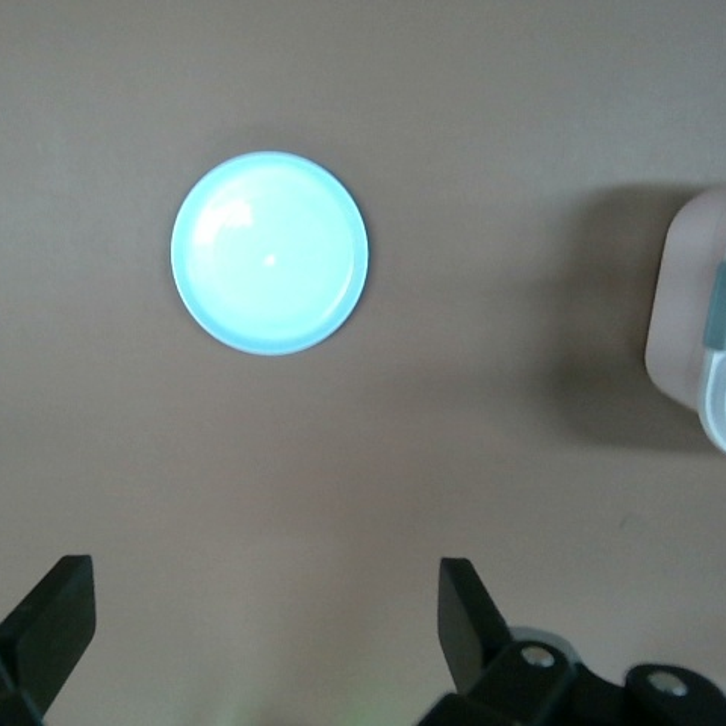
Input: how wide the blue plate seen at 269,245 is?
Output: Approximately 18.5 cm
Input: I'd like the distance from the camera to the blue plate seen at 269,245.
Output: Approximately 55.7 cm
